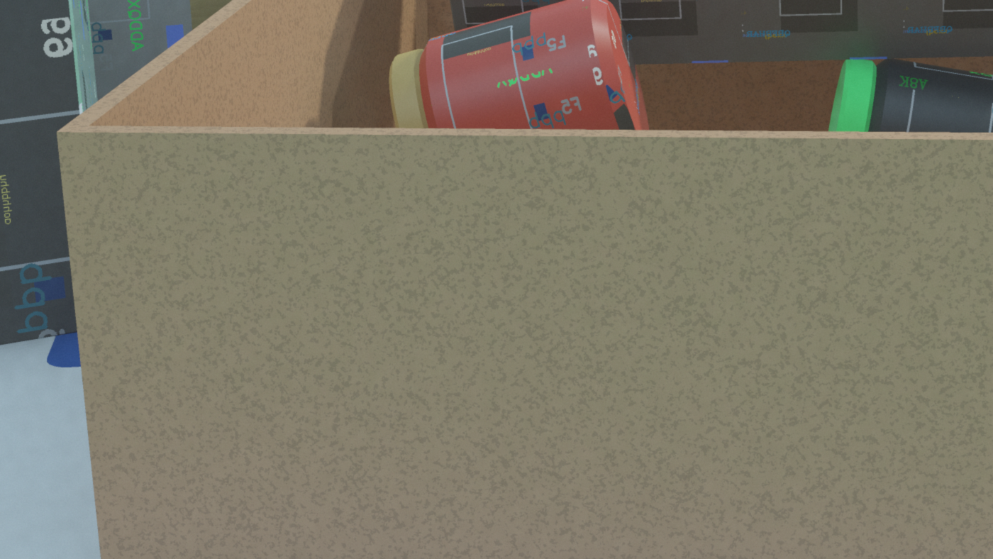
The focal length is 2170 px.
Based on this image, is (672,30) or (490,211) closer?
(490,211)

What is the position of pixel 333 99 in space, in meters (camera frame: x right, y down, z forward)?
(-0.080, -0.088, 1.061)

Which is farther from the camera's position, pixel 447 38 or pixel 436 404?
pixel 447 38

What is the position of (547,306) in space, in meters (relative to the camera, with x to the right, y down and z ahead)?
(0.017, 0.009, 0.708)

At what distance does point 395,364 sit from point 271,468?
0.197 feet

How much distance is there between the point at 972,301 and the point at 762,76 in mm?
603

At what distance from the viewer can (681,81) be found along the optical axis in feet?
4.210

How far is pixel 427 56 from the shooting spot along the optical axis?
0.998m

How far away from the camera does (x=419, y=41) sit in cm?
126.9

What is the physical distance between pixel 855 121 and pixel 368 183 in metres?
0.400

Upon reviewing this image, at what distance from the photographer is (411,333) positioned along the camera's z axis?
719mm

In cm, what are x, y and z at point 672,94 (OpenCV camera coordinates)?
(10.4, -11.0, 128.7)

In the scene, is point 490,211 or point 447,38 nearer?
point 490,211

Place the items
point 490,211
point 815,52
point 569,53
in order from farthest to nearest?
point 815,52 > point 569,53 > point 490,211

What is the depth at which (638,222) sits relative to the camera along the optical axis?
0.694 meters

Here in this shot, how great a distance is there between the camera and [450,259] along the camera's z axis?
0.708 meters

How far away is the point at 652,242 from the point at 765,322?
0.045 metres

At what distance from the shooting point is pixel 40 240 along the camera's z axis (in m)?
1.011

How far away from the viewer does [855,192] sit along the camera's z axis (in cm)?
68.0

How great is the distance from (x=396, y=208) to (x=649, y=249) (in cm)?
8.3

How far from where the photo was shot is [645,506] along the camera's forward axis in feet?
2.382

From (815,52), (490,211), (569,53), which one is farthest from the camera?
(815,52)

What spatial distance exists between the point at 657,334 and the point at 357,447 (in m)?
0.112
